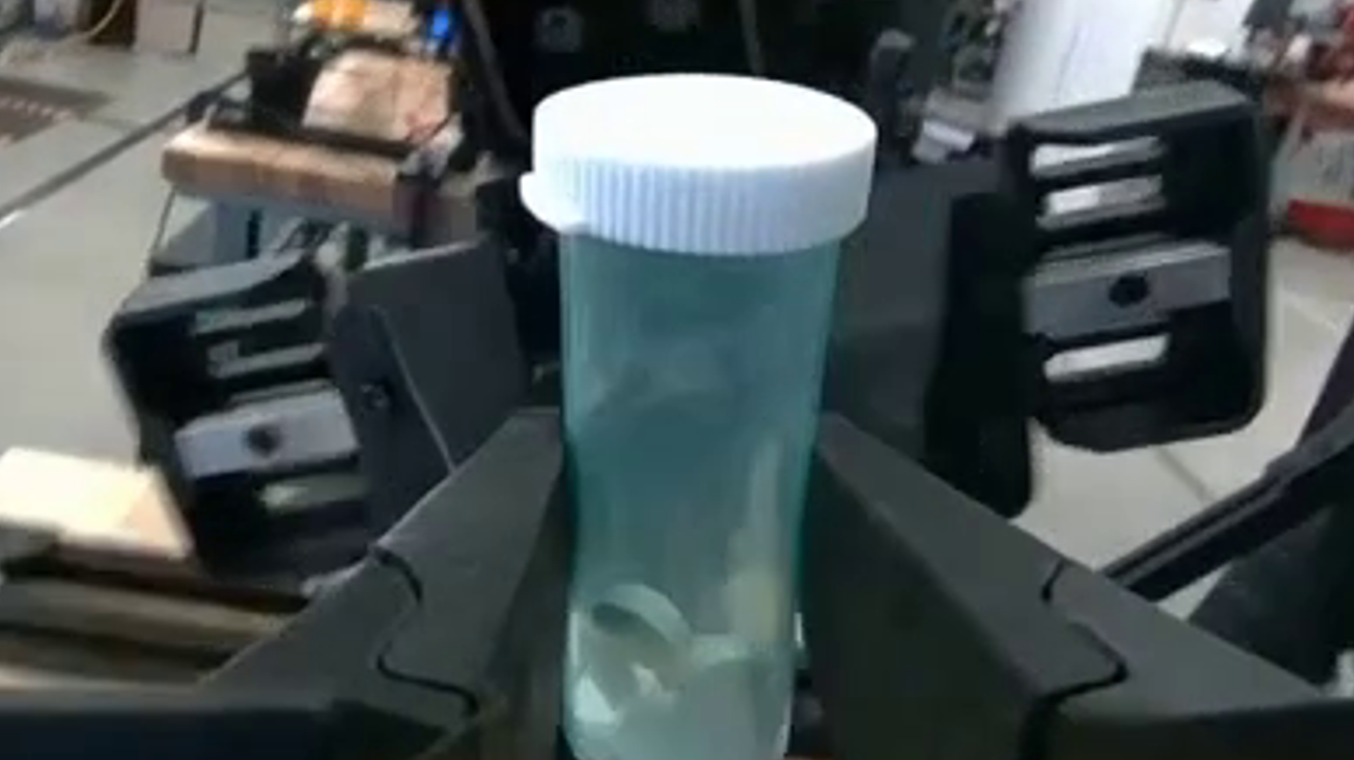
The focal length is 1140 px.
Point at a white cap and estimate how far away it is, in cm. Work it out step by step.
Position in the image: (694, 162)
Endpoints: (535, 154), (870, 175)
Size in pixels = √((870 − 535)² + (175 − 154)²) = 336 px
True size ≈ 2.7 cm
Distance = focal length × true size ÷ size in pixels = 1140 × 2.7 ÷ 336 = 9.2 cm
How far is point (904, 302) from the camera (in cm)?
18.6
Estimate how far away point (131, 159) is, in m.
4.207
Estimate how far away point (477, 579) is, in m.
0.071
